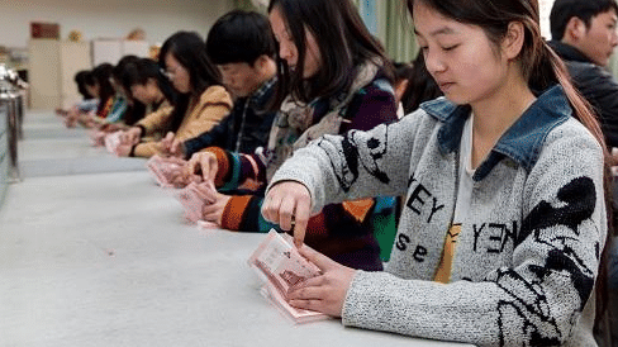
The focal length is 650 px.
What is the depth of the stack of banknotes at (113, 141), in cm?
287.7
